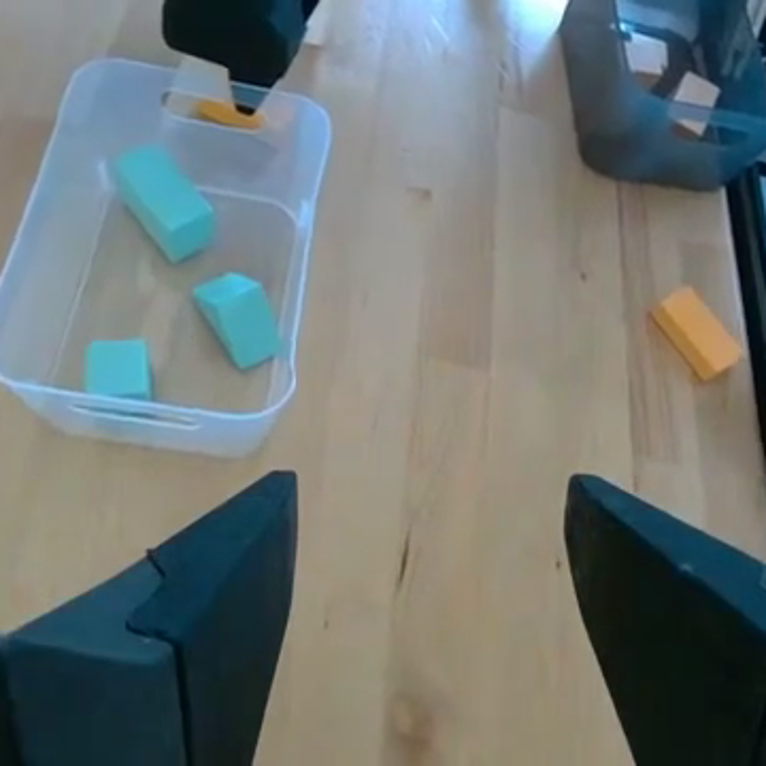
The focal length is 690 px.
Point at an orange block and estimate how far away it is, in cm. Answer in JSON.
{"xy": [692, 328], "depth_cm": 46.6}
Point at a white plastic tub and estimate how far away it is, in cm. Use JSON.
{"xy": [88, 288], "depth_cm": 40.2}
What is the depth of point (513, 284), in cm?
46.8
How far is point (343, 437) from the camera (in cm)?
39.7
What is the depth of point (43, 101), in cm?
45.2
